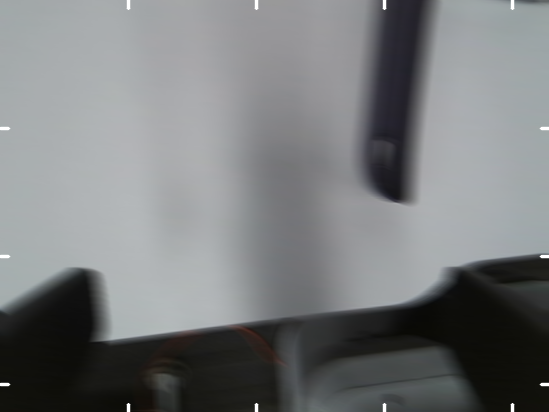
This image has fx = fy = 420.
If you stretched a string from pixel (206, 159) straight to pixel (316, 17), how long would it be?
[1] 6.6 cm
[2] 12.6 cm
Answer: [2]
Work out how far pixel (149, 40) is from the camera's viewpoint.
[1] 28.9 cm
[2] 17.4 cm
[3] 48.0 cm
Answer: [1]
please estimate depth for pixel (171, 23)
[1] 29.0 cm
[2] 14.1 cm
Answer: [1]
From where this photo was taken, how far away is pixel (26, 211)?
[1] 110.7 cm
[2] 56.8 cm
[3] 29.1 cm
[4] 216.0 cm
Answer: [3]
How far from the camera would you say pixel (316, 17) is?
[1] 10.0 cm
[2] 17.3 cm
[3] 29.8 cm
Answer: [3]
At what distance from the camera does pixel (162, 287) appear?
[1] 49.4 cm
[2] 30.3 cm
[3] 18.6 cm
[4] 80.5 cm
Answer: [2]
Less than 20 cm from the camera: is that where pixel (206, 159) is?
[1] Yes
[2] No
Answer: [2]
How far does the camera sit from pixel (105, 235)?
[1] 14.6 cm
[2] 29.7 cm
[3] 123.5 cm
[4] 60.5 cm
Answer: [2]
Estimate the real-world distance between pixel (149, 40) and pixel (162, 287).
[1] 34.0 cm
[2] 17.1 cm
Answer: [2]
